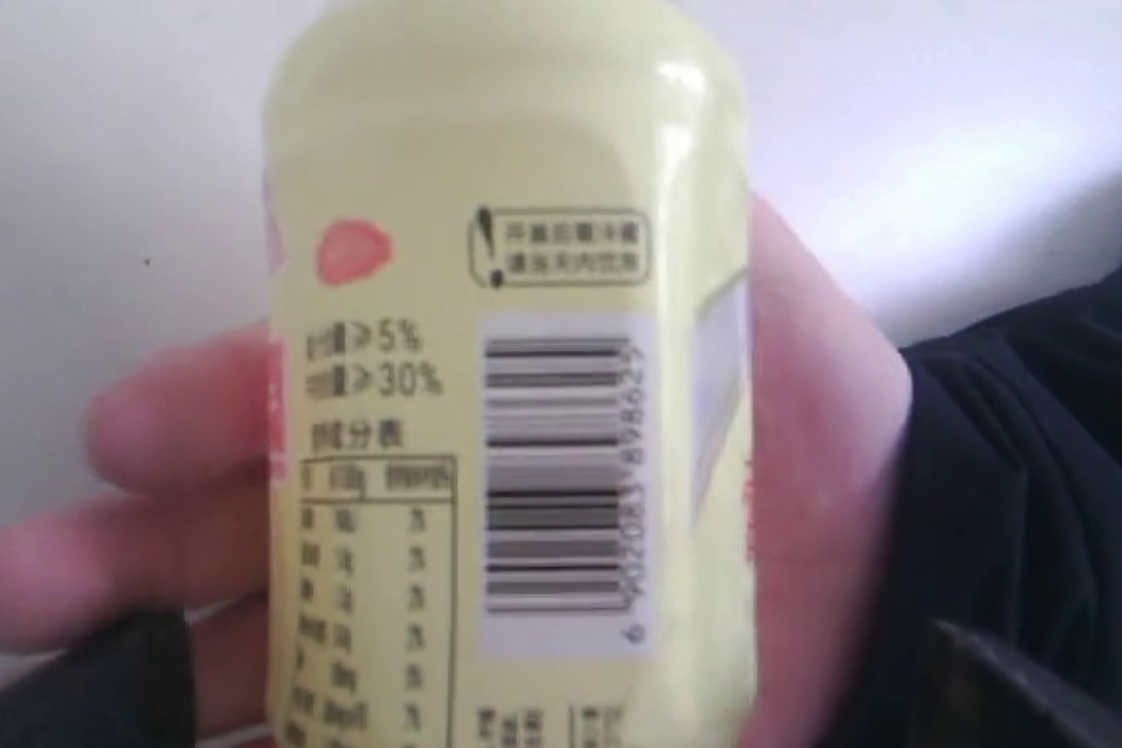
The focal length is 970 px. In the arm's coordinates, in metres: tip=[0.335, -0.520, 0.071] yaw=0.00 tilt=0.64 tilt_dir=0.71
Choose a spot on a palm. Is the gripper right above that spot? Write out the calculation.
Palm: at (176, 433)
Going straight down, the gripper lands at: (570, 688)
Gap right in the picture ≈ -0.043 m
Gap up in the picture ≈ 0.031 m
Picture right, in the arm's axes = (cos(yaw), sin(yaw)) = (cos(0.00), sin(0.00)) = (1.000, 0.000)
Picture up, in the arm's axes = (-sin(yaw), cos(yaw)) = (0.000, 1.000)
Move = gap right × picture right + gap up × picture up = -0.043 × (1.000, 0.000) + 0.031 × (0.000, 1.000) = (-0.043, 0.031) m
Goal = tip + move = (0.335, -0.520) + (-0.043, 0.031) = (0.292, -0.489) m
Length of the move = √((-0.043)² + 0.031²) = 0.053 m
Lined up (within 0.02 m)? 0.053 ≥ 0.02, so no
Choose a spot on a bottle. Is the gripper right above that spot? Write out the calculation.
Bottle: at (513, 672)
Going straight down, the gripper lands at: (570, 688)
Gap right in the picture ≈ -0.019 m
Gap up in the picture ≈ 0.008 m
Picture right, in the arm's axes = (cos(yaw), sin(yaw)) = (cos(0.00), sin(0.00)) = (1.000, 0.000)
Picture up, in the arm's axes = (-sin(yaw), cos(yaw)) = (0.000, 1.000)
Move = gap right × picture right + gap up × picture up = -0.019 × (1.000, 0.000) + 0.008 × (0.000, 1.000) = (-0.019, 0.008) m
Goal = tip + move = (0.335, -0.520) + (-0.019, 0.008) = (0.316, -0.512) m
Length of the move = √((-0.019)² + 0.008²) = 0.021 m
Lined up (within 0.02 m)? 0.021 ≥ 0.02, so no
